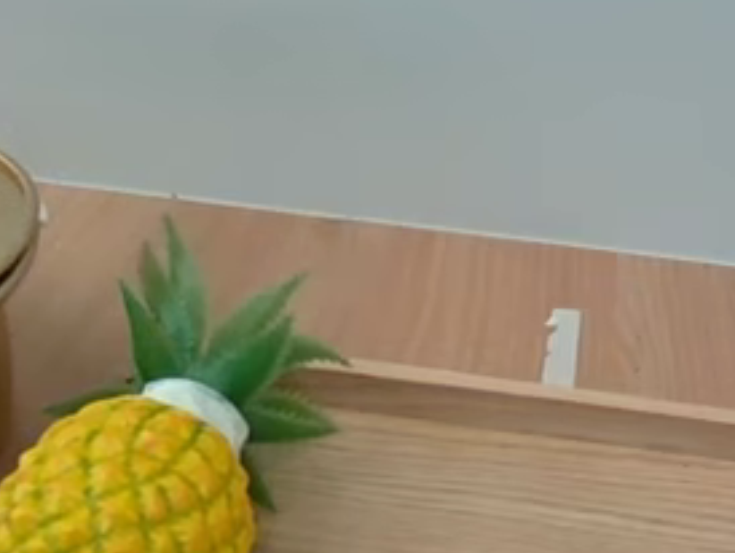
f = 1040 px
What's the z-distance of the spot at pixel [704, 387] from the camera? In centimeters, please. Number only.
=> 37.7
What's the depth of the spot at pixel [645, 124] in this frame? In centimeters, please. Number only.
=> 44.1
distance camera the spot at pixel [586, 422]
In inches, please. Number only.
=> 13.0
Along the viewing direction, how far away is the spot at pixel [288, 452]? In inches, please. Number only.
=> 13.0
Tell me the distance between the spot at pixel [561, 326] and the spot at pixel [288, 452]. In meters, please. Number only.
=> 0.138
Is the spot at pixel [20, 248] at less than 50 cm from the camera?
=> Yep
